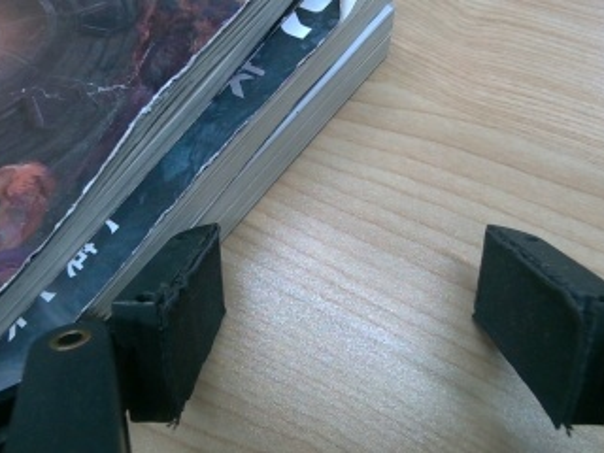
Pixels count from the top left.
Compare the depth of the spot at (x=525, y=353) and the spot at (x=369, y=219); which is closer to the camera? Answer: spot at (x=525, y=353)
In this photo, does the spot at (x=153, y=70) lie less than 0.045m from the point the shot was taken from? Answer: nope
In the actual world, the spot at (x=180, y=168) is how far from the spot at (x=482, y=270), in m? Number only. Answer: 0.070
Along the viewing direction, how far away is the spot at (x=482, y=270), in m? Number only. Answer: 0.087
In this picture, how far from the camera is the spot at (x=189, y=335), in m? Number only. Answer: 0.072
Along the viewing direction, how far away is the spot at (x=106, y=255), in m? Number only. Answer: 0.083
Quick one: depth of the spot at (x=180, y=168), in m? Number only. Answer: 0.092
